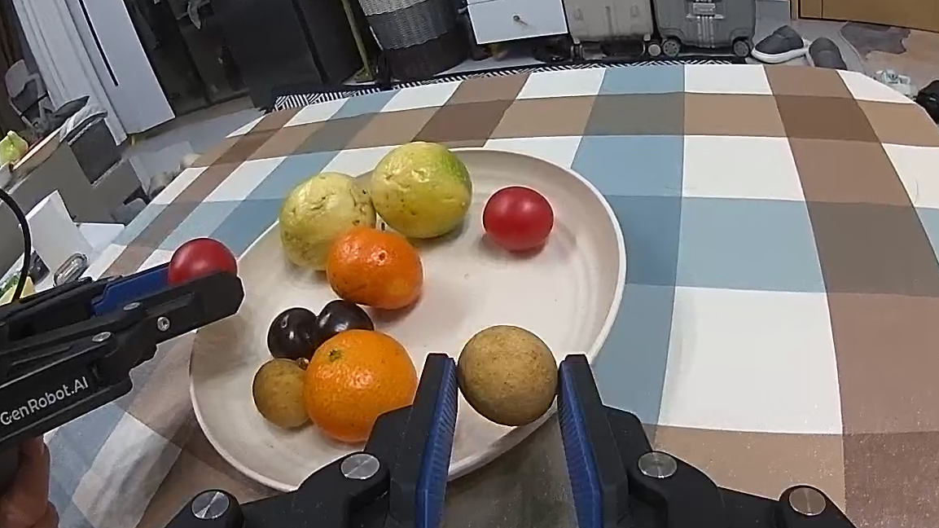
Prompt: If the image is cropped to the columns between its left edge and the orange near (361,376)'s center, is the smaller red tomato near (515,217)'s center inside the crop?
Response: no

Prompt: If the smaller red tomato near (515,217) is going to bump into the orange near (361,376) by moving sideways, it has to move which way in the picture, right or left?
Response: left

